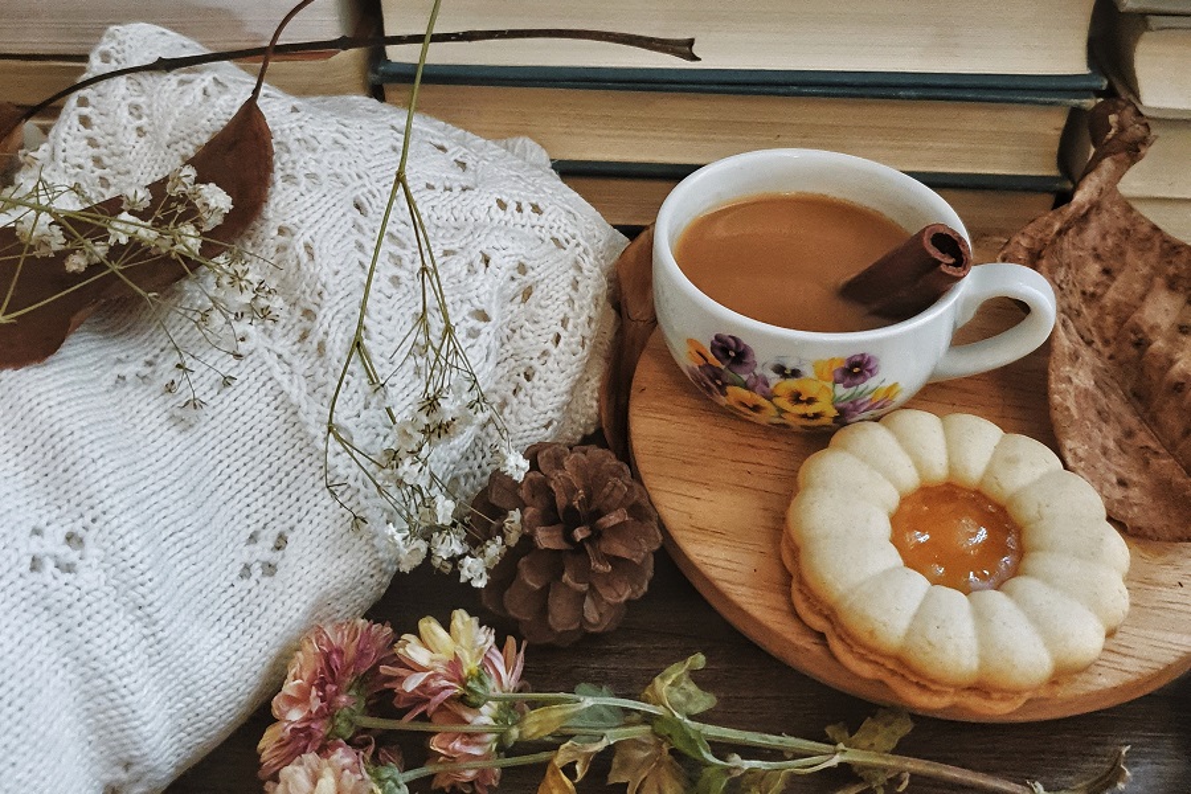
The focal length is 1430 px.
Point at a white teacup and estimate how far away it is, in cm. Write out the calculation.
Location: (809, 356)
Edges: (654, 277), (1047, 332)
Apparent span = √((1047 - 654)² + (332 - 277)²) = 397 px
Actual span ≈ 10.2 cm
Depth = focal length · actual span / apparent span = 1430 · 10.2 / 397 = 36.7 cm
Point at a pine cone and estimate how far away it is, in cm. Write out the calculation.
Location: (571, 541)
Edges: (557, 642), (581, 446)
Apparent span = √((581 - 557)² + (642 - 446)²) = 197 px
Actual span ≈ 4.9 cm
Depth = focal length · actual span / apparent span = 1430 · 4.9 / 197 = 35.6 cm
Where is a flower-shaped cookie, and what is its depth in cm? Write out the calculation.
Location: (986, 604)
Edges: (793, 500), (1118, 625)
Apparent span = √((1118 - 793)² + (625 - 500)²) = 348 px
Actual span ≈ 8.3 cm
Depth = focal length · actual span / apparent span = 1430 · 8.3 / 348 = 34.1 cm
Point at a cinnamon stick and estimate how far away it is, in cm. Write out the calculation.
Location: (912, 273)
Edges: (856, 302), (966, 242)
Apparent span = √((966 - 856)² + (302 - 242)²) = 125 px
Actual span ≈ 3.1 cm
Depth = focal length · actual span / apparent span = 1430 · 3.1 / 125 = 35.5 cm
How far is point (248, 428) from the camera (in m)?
0.34
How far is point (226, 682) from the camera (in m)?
0.33
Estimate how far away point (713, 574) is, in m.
0.36
